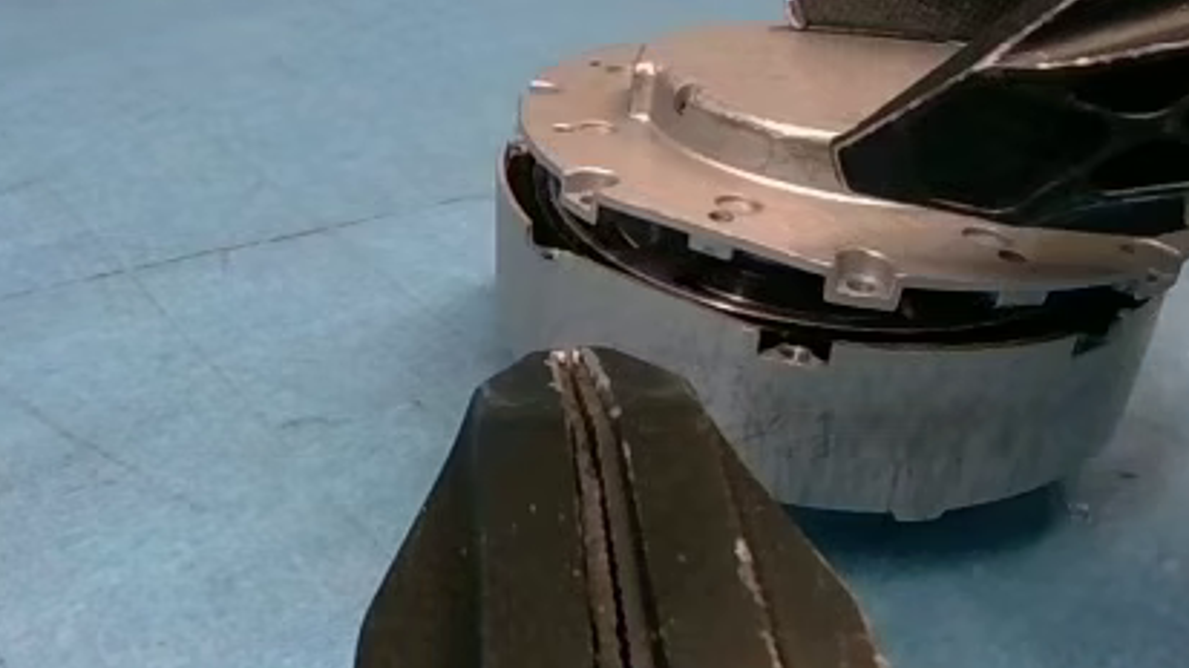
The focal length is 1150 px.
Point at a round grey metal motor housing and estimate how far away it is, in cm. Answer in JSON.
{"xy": [911, 364], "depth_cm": 12.2}
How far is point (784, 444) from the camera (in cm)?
13.0
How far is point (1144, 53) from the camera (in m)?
0.099
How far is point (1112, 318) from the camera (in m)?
0.125
